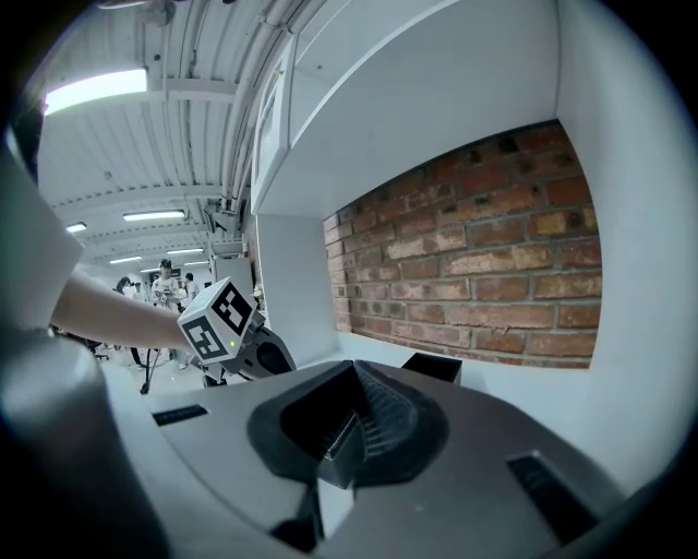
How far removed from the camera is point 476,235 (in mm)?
293

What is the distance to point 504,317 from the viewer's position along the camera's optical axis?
26.4cm

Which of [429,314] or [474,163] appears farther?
[429,314]

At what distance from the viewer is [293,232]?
0.518 meters

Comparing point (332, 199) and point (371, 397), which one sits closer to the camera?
point (371, 397)

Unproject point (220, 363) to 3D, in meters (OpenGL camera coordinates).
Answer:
(-0.155, -0.097, -0.153)

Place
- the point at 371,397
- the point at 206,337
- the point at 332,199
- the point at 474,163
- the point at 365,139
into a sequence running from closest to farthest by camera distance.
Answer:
the point at 371,397 → the point at 206,337 → the point at 365,139 → the point at 474,163 → the point at 332,199

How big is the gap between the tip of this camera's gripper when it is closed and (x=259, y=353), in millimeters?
175

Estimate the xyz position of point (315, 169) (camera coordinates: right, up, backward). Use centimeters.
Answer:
(-7.4, 22.5, -29.3)

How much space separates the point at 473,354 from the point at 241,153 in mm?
2342

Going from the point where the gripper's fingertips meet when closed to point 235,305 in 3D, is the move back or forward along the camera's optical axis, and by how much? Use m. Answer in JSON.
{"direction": "forward", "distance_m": 0.064}

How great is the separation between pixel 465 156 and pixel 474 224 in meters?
0.157

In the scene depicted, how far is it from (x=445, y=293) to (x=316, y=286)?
1.314ft

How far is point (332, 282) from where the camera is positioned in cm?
72.0

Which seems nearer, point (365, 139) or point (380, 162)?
point (365, 139)

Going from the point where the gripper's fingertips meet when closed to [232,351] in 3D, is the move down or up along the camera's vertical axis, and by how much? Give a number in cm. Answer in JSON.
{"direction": "down", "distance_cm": 2.1}

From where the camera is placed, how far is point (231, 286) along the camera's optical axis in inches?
6.86

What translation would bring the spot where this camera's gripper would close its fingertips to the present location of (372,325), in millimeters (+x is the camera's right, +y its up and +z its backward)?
(78, -106, -459)

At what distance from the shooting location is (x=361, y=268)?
0.570 metres

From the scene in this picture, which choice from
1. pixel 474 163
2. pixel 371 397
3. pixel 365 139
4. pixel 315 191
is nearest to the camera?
pixel 371 397

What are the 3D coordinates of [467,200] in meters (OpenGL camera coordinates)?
(0.249, 0.174, -0.293)

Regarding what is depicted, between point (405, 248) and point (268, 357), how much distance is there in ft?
1.312

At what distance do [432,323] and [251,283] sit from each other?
94.58 inches

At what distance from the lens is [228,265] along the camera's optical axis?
1.947 m

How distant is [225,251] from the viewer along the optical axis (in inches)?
93.20

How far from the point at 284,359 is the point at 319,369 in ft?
0.637

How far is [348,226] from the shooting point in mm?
592
